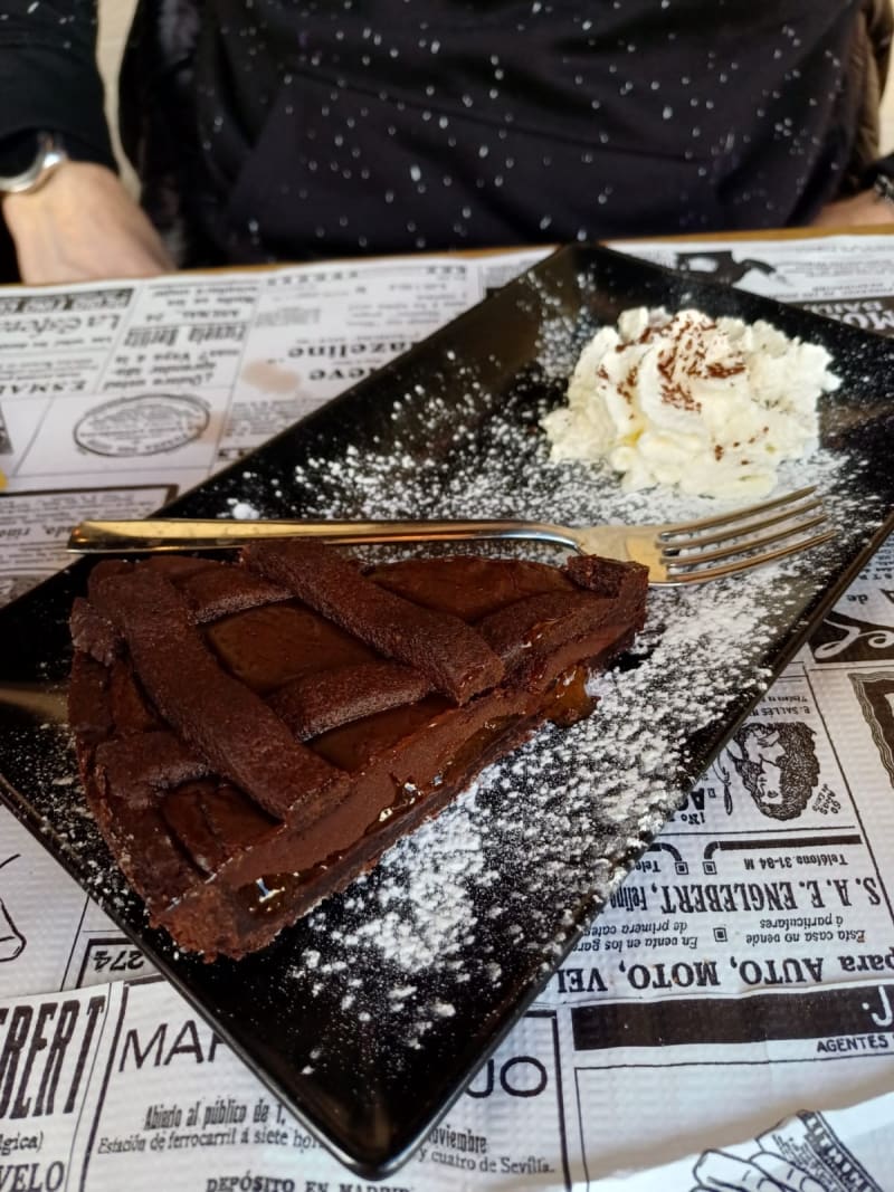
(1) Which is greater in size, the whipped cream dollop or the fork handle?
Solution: fork handle
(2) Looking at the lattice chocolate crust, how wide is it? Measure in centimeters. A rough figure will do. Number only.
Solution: 7
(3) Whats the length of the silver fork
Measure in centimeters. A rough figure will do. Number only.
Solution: 18
